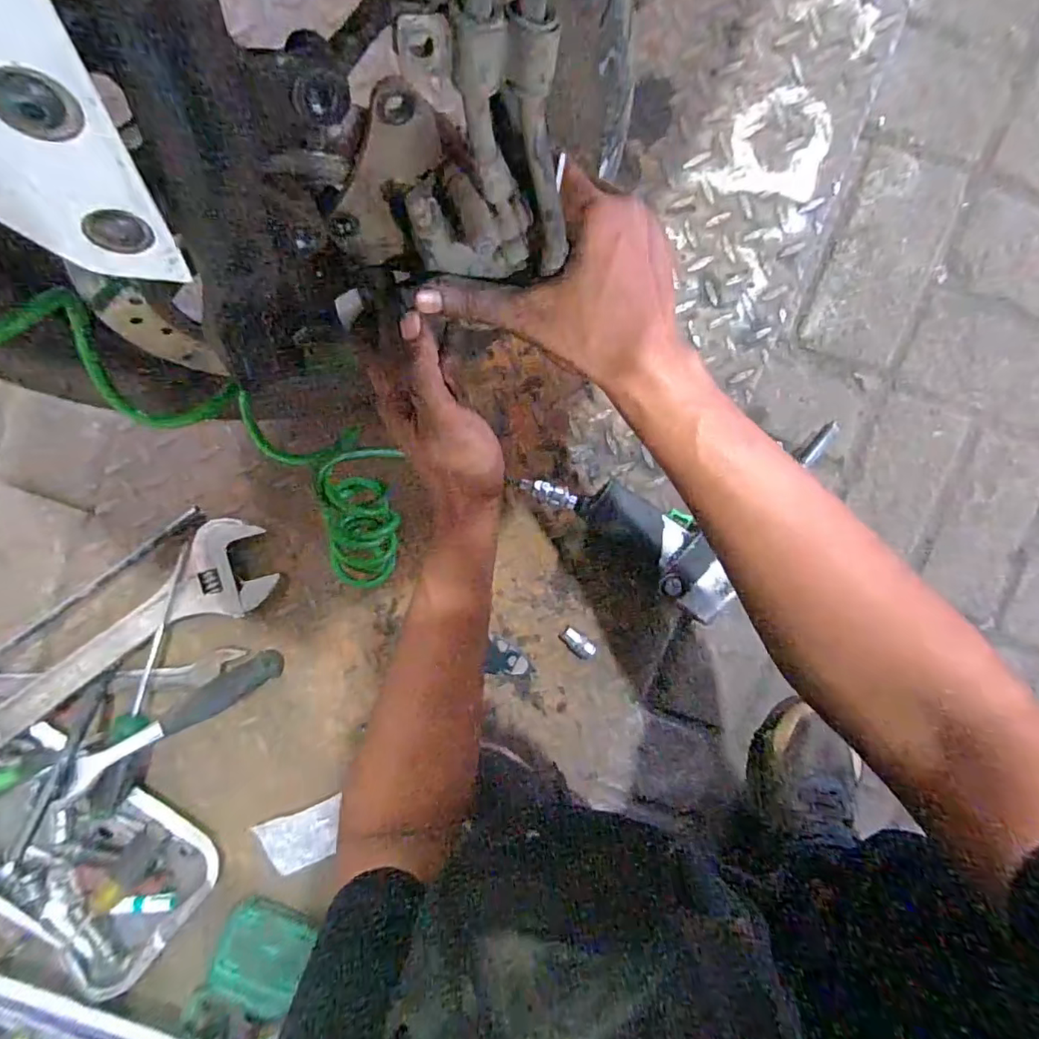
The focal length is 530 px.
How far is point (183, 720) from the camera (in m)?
0.542
